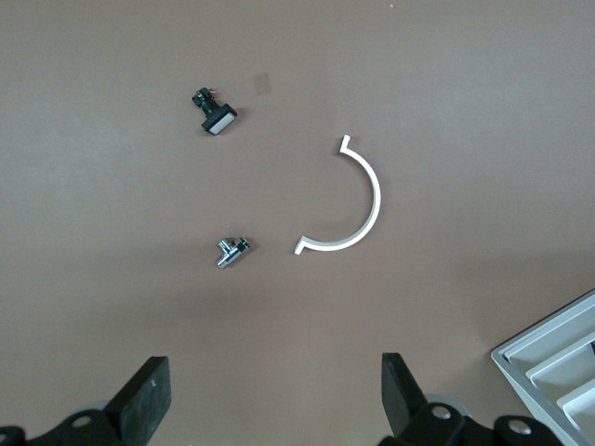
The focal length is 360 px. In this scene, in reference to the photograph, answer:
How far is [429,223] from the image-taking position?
0.556 meters

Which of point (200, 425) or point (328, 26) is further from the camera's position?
point (200, 425)

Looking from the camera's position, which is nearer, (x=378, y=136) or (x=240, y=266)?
(x=378, y=136)

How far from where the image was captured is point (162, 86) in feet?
1.778

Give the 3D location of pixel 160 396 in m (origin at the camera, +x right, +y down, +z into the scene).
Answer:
(-0.056, 0.067, 0.142)

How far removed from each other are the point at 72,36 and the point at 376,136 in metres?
0.481

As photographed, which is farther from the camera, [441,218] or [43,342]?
[43,342]

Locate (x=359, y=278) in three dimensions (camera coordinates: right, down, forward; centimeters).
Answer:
(9.4, 8.2, 57.6)

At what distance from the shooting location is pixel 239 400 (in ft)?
2.042

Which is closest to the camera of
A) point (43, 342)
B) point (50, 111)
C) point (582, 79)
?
point (582, 79)

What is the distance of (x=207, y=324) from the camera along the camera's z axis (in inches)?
23.71

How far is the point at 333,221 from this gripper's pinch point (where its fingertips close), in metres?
0.409

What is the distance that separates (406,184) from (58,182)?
0.553 meters

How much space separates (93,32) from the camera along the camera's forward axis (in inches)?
21.00

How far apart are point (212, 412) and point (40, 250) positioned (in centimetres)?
40.1

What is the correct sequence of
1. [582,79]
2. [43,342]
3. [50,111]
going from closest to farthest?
[582,79] < [50,111] < [43,342]

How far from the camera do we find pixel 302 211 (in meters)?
0.563

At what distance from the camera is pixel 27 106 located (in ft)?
1.827

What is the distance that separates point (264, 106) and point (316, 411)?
0.513 m

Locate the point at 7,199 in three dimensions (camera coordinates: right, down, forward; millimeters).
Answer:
(-478, -46, 583)

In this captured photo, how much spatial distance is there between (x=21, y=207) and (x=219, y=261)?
34.1 centimetres

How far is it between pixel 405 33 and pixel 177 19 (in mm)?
334

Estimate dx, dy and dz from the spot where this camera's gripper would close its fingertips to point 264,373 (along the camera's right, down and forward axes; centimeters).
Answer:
(-5.1, 18.7, 44.8)

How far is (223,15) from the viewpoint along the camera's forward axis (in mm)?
521

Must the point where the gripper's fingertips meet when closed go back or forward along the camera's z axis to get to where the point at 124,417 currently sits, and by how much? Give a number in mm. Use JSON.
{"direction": "back", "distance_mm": 50}

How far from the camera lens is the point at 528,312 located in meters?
0.571

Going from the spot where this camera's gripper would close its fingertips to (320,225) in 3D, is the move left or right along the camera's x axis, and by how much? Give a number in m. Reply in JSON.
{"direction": "right", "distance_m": 0.041}
